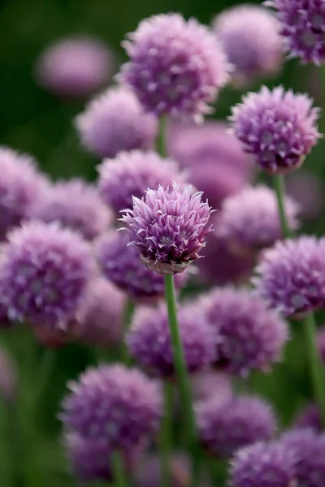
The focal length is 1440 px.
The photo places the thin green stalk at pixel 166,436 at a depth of 46 centimetres.
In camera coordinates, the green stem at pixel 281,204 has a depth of 42 centimetres.
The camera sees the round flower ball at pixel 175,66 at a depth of 45 centimetres.
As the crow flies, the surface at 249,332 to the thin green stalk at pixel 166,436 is 5 centimetres.
